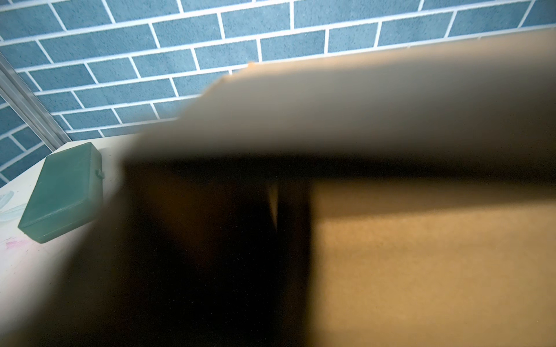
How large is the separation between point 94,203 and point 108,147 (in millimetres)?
207

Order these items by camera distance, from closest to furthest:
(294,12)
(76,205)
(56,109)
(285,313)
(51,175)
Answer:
(285,313) → (76,205) → (51,175) → (294,12) → (56,109)

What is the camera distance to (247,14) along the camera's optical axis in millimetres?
339

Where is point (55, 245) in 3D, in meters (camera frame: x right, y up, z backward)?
(-0.250, -0.060, -0.226)

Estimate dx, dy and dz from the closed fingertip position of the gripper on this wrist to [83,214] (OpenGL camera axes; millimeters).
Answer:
(-230, 23, -145)

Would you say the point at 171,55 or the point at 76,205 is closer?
the point at 76,205

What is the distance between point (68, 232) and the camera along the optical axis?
23.8cm

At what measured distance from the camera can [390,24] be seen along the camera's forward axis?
34.9cm

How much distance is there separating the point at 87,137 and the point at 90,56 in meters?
0.192

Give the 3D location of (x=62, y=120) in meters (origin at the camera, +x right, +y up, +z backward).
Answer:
(-0.488, 0.153, -0.457)

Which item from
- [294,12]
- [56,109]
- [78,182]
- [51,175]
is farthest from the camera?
[56,109]

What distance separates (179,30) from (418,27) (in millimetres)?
430

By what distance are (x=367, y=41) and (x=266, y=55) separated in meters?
0.191

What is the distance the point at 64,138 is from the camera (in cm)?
47.1

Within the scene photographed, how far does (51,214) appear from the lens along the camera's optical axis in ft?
0.735

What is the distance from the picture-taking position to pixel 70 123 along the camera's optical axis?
46.1 centimetres

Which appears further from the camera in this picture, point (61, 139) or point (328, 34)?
point (61, 139)

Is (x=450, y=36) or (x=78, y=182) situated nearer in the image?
(x=78, y=182)

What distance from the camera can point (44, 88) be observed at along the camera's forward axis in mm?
414

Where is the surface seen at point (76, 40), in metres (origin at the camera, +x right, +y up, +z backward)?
(-0.358, 0.260, -0.361)

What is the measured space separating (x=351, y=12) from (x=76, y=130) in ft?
2.113

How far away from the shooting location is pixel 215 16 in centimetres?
34.1

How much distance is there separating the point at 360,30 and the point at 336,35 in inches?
1.62

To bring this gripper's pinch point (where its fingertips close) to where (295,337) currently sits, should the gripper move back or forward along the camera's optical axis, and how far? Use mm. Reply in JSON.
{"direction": "back", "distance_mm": 18}

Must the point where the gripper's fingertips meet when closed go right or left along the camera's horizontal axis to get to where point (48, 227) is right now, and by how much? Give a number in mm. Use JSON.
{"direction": "left", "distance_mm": 256}

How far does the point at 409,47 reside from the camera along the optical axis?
1.214 ft

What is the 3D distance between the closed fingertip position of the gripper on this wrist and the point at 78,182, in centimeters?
31.7
